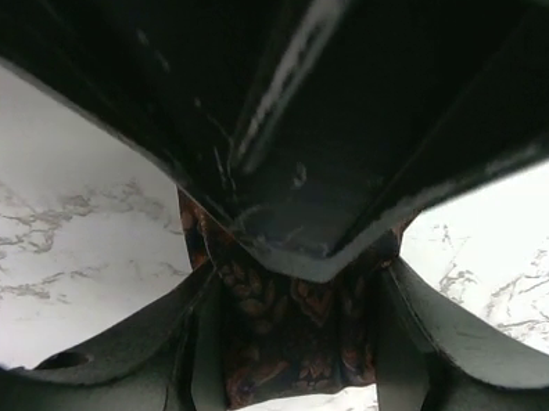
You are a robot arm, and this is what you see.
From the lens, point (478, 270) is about 0.171 metres away.
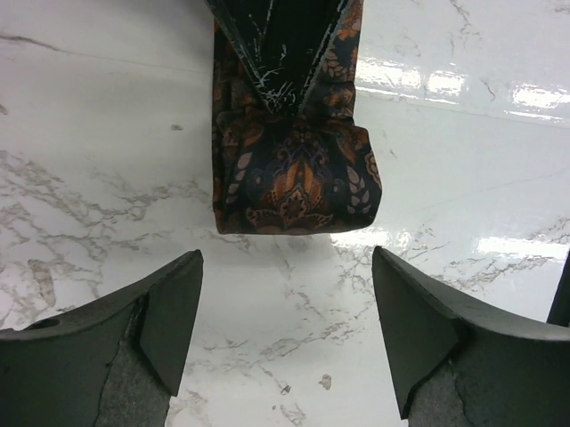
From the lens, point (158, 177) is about 0.174 metres away.
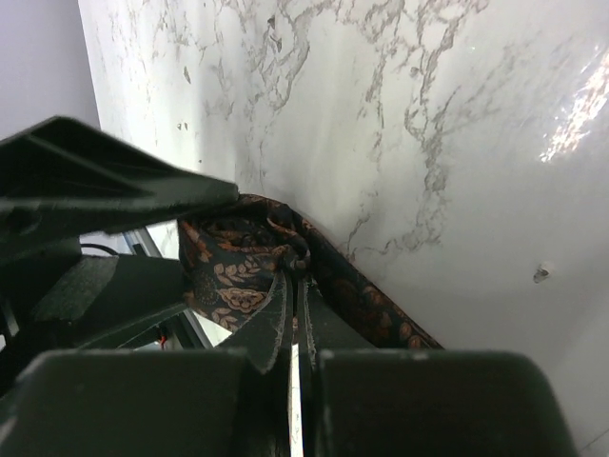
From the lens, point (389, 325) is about 0.120 metres away.
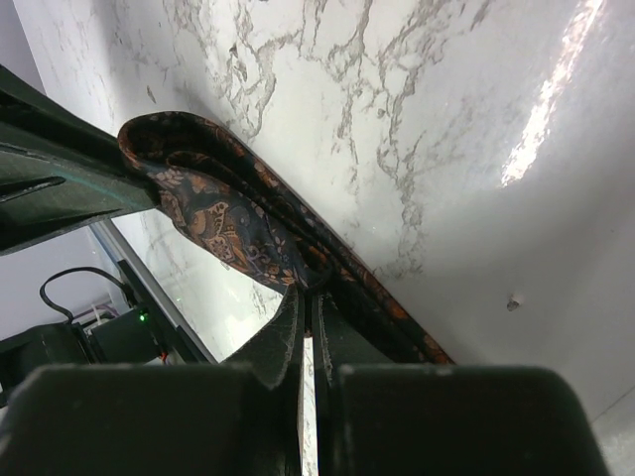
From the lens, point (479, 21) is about 0.075 metres away.
